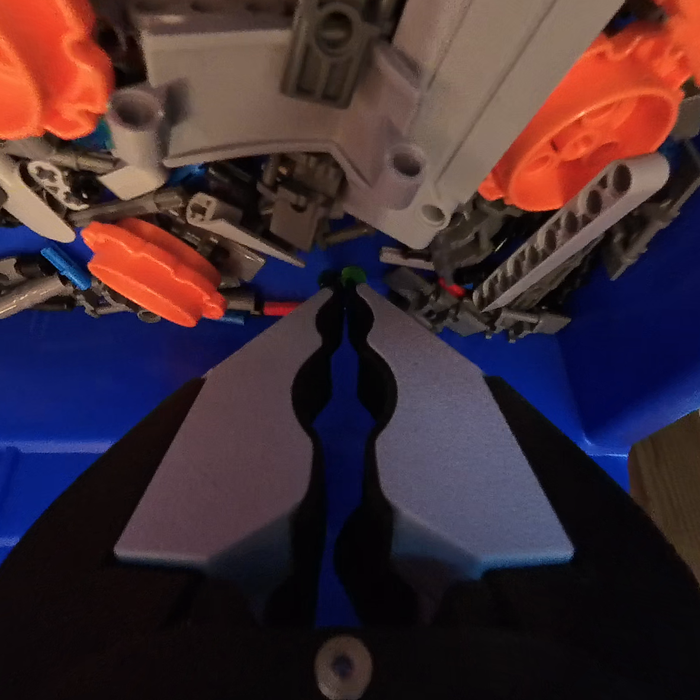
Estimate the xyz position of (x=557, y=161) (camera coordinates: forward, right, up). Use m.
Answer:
(0.098, 0.043, 0.039)

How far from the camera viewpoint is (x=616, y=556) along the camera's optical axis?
0.064m

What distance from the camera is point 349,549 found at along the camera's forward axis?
0.415 feet

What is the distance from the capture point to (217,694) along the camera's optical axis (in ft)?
0.158

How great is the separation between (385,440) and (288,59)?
0.061 meters

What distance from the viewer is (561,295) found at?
15.5 centimetres

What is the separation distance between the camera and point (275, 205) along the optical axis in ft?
0.348

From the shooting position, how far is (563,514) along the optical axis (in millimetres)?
70

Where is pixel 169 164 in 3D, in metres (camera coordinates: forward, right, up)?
(0.080, -0.031, 0.032)

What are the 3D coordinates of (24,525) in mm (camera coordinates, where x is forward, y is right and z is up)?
(134, -91, -49)

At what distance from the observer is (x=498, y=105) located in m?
0.072

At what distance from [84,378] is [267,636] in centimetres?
12.6

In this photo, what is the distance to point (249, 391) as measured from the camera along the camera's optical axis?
0.302 ft

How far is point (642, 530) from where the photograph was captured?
0.222ft
